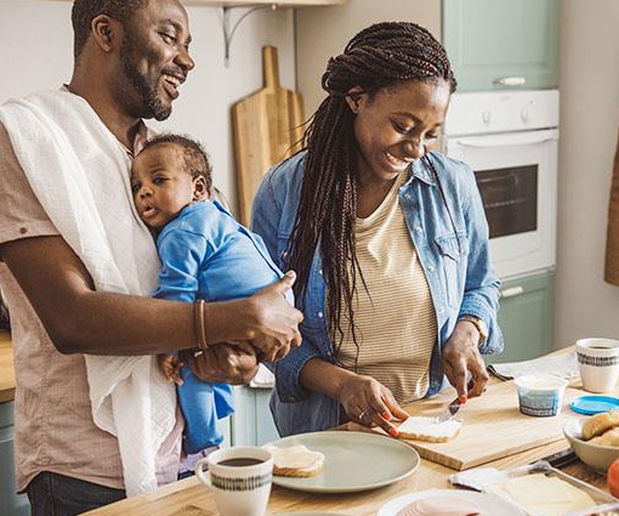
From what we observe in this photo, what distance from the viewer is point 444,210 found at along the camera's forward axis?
6.53 ft

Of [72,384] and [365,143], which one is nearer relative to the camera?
[72,384]

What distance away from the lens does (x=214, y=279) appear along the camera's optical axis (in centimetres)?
160

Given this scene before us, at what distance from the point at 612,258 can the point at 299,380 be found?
2.15 metres

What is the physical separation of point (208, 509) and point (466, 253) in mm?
851

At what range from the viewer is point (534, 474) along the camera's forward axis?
4.83 feet

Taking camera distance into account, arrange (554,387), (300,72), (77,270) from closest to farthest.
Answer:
(77,270), (554,387), (300,72)

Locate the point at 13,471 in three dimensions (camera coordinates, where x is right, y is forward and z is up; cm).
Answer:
(-70, 241, -51)

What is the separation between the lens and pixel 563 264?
3918 mm

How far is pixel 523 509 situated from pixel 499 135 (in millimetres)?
2317

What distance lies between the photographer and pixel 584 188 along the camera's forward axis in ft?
12.6

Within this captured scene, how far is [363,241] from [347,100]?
27cm

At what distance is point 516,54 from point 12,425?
2.16 meters

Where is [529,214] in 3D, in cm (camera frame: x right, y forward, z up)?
(81, 372, 16)

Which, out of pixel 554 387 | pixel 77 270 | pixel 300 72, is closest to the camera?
pixel 77 270

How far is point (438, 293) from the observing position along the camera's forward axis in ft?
6.30

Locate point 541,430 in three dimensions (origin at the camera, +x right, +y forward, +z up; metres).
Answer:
(0.39, 1.68, -0.29)

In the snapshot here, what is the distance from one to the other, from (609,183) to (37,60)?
2087 millimetres

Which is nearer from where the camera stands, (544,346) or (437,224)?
(437,224)

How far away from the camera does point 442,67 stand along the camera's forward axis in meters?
1.82

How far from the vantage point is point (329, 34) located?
141 inches

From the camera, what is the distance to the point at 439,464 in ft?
5.12
